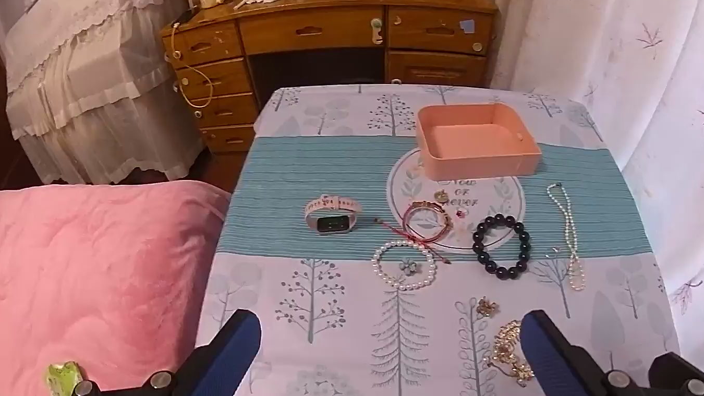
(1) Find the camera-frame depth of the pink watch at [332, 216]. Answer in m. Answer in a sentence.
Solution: Along the camera's viewing axis, the pink watch at [332, 216] is 0.383 m out.
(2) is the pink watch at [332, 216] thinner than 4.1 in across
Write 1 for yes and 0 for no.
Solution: 1
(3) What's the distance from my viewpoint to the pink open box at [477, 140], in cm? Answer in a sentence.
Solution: The pink open box at [477, 140] lies at roughly 50.5 cm from the camera.
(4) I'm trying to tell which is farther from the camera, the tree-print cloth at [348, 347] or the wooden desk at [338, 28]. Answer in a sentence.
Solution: Seen from the camera, of the tree-print cloth at [348, 347] and the wooden desk at [338, 28] the further one is the wooden desk.
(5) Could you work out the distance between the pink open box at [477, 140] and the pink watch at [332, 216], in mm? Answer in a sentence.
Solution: The pink open box at [477, 140] and the pink watch at [332, 216] are 274 mm apart.
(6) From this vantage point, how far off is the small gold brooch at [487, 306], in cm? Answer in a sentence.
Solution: Relative to the camera, the small gold brooch at [487, 306] sits at a depth of 34.3 cm.
